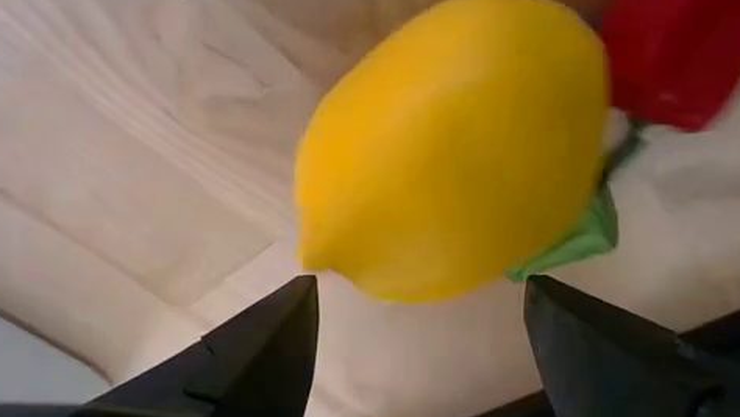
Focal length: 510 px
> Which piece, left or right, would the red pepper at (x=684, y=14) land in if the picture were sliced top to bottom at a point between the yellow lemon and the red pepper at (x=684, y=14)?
right
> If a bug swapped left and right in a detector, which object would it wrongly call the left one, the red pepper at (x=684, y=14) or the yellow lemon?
the red pepper
